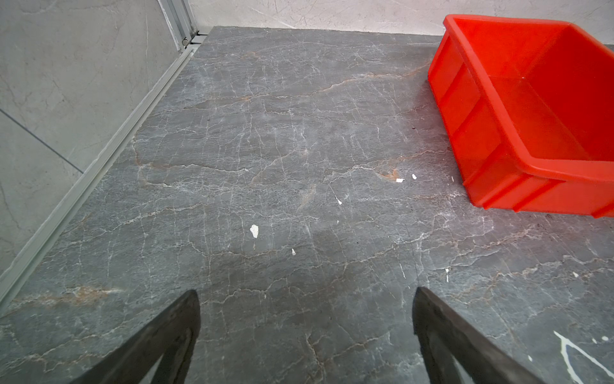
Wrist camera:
If I'm looking through this camera, how far away is the surface at (330, 61)? Reply in plain English.
I'd say 12 inches.

I want to know how far the surface at (412, 258) is from the camera. Reply in plain English.
Close to 6 inches.

At what distance from the camera does the surface at (133, 281) appear? Reply in plain English.
Roughly 6 inches.

Out of the surface at (318, 347) and the surface at (254, 164), which is closer in? Reply in plain English.
the surface at (318, 347)

